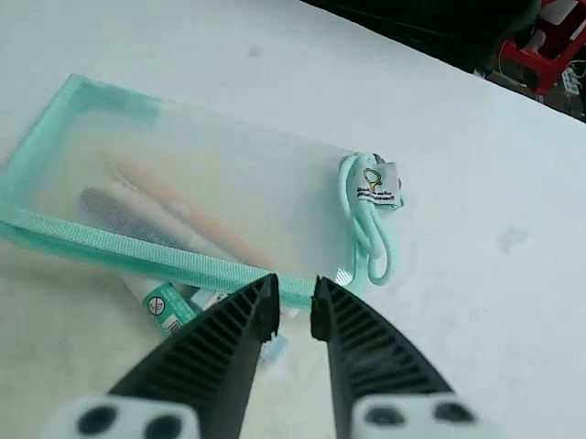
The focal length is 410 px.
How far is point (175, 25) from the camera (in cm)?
35.8
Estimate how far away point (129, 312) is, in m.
0.236
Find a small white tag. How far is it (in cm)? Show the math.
Position in the image: (377, 180)
Opposite edges: (355, 183), (398, 183)
Apparent size = 398 - 355 = 43 px
True size ≈ 2.9 cm
Depth = focal length × true size / apparent size = 410 × 2.9 / 43 = 27.7 cm
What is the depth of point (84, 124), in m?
0.286
